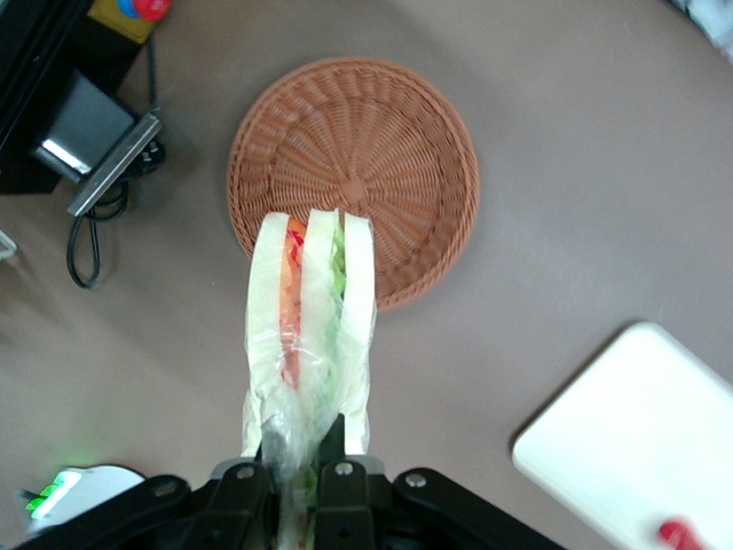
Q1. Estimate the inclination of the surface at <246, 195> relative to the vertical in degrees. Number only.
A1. 32

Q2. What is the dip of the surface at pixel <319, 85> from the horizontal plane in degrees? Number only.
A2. 55

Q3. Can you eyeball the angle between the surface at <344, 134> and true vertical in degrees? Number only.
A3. 89

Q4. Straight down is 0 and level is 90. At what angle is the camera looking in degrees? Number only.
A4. 12

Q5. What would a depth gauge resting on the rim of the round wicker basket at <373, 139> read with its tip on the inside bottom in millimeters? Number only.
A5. 45

